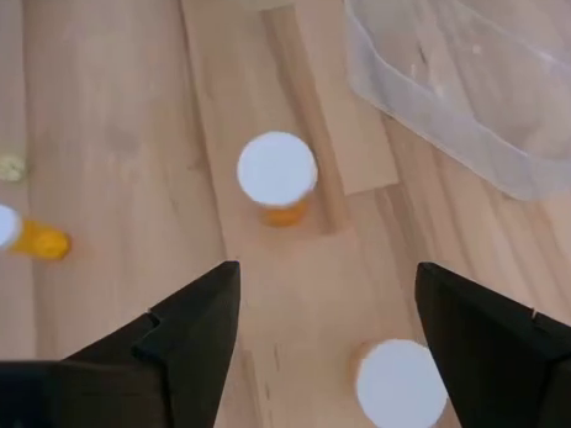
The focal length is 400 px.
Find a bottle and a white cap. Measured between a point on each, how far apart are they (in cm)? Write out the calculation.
Bottle: pixel (4, 231), depth ~ 22.9 cm
White cap: pixel (278, 168), depth ~ 22.9 cm
Gap across the image ~ 16.3 cm
Depth gap = 22.9 - 22.9 = 0.0 cm
Total distance = sqrt(gap across the image**2 + depth gap**2) = sqrt(16.3**2 + 0.0**2) = 16.3 cm
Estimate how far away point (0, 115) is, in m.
0.32
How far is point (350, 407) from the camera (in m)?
0.25
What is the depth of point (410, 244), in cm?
28.1
